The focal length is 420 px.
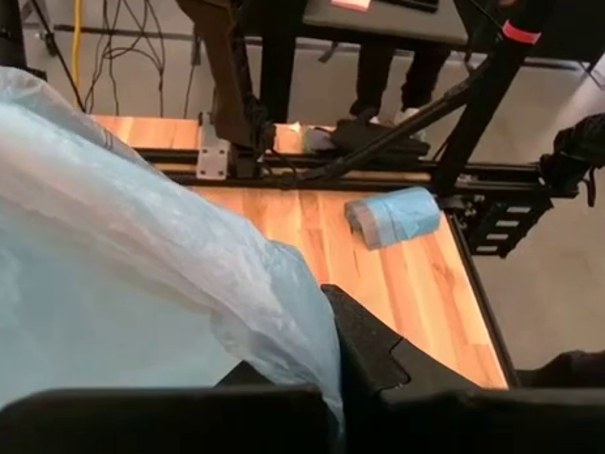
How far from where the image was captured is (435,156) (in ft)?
2.666

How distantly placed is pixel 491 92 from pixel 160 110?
164.2 cm

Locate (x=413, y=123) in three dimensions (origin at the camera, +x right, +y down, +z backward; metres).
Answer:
(0.173, -0.162, -0.672)

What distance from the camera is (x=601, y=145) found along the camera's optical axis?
2.420ft

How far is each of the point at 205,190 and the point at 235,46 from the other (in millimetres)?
297

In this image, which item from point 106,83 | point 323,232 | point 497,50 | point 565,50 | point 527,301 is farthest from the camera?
point 565,50

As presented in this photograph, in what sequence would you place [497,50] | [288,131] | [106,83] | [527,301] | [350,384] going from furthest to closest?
1. [106,83]
2. [527,301]
3. [288,131]
4. [497,50]
5. [350,384]

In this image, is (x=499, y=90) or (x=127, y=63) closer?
(x=499, y=90)

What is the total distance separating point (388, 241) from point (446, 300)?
0.129m

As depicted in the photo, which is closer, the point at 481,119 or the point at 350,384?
the point at 350,384

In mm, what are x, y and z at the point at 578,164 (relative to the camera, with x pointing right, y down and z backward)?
(499, -113, -782)

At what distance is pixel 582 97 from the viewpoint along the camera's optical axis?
8.474ft

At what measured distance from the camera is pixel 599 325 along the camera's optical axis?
1.568 metres

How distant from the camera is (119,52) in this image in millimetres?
2182

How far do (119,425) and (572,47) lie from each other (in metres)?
3.304

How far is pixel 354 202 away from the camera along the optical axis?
72.8cm

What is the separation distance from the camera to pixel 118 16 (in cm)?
238.4

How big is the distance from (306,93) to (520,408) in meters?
2.334

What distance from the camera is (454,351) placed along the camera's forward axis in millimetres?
607

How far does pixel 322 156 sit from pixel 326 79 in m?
1.740

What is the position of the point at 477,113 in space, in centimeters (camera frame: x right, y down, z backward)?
(26.7, -17.4, -65.8)

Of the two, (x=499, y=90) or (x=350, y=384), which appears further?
(x=499, y=90)

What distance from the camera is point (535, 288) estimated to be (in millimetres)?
1638
